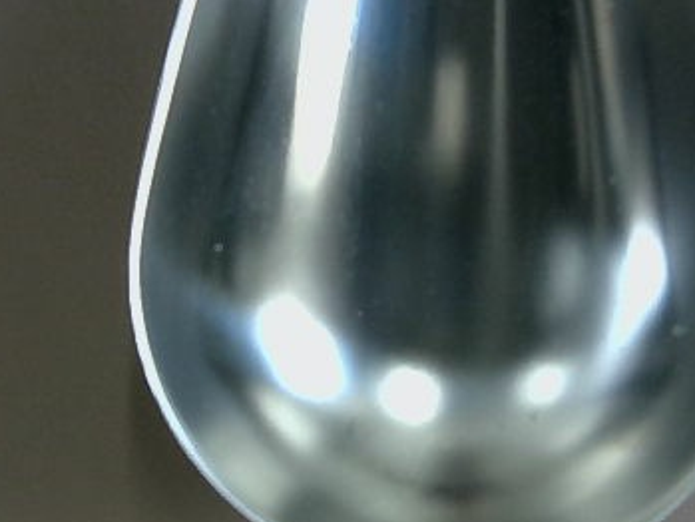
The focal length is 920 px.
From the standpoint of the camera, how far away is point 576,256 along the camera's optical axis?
15.4cm

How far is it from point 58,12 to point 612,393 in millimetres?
121

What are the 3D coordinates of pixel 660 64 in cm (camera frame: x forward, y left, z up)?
(15.9, -5.3, 3.3)

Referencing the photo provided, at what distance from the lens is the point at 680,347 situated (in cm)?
15.5

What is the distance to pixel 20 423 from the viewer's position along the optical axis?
178 mm

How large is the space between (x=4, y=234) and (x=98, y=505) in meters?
0.056

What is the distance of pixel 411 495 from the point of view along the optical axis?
5.68 inches

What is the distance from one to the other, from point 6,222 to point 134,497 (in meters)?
0.059

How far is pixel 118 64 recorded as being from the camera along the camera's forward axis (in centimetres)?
17.4

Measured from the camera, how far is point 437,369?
0.495ft

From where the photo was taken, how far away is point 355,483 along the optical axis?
5.69 inches

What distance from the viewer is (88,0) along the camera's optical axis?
0.569ft

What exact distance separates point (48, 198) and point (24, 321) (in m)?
0.024

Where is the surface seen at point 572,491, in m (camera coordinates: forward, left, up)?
(0.148, -0.036, -0.037)

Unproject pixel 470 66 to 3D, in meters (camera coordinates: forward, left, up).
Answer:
(0.157, -0.021, 0.032)

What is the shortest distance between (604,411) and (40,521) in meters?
0.110

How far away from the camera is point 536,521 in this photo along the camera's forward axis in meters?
0.145
